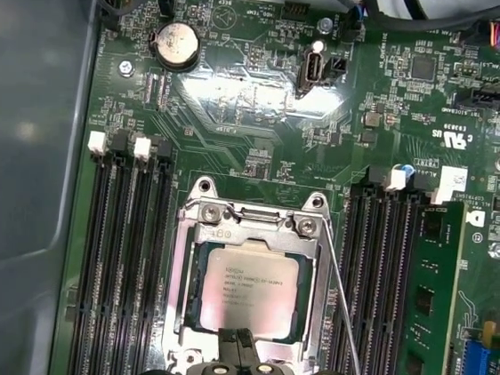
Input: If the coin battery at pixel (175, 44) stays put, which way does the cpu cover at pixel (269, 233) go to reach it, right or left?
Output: Left
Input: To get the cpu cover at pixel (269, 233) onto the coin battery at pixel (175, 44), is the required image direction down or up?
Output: Up
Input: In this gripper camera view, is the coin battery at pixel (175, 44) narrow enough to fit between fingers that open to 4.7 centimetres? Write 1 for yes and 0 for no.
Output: 1
